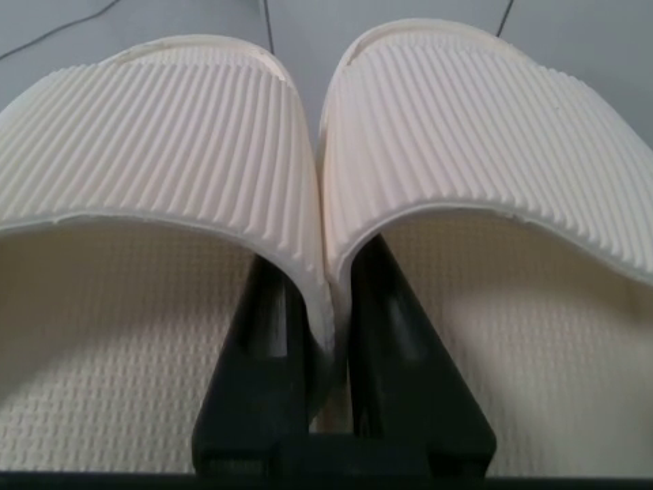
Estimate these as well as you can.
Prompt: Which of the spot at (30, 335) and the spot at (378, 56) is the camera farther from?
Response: The farther one is the spot at (378, 56).

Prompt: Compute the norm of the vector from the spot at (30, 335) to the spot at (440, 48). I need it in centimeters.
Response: Roughly 15 cm.

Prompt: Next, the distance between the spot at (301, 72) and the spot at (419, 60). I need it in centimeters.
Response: Straight line: 41 cm.

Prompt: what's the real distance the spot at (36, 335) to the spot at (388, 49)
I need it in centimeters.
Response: roughly 14 cm

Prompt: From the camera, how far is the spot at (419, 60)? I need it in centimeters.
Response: Approximately 14 cm.

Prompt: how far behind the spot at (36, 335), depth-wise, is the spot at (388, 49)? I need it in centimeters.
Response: It's 5 cm deeper.

